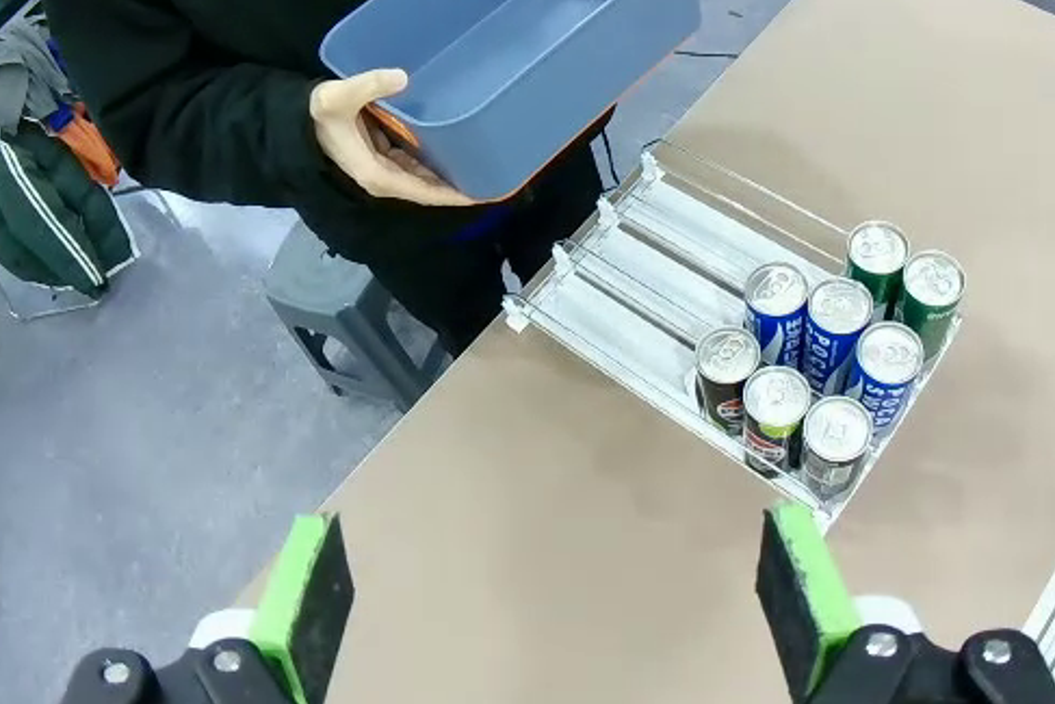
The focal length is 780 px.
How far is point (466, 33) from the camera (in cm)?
68.5
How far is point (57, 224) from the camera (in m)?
1.832
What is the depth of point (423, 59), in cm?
67.3
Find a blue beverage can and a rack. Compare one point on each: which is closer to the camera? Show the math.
Blue beverage can: pixel (776, 287), depth: about 60.0 cm
Rack: pixel (655, 269), depth: about 79.4 cm
Depths: 60.0 < 79.4
Closer to the camera: blue beverage can
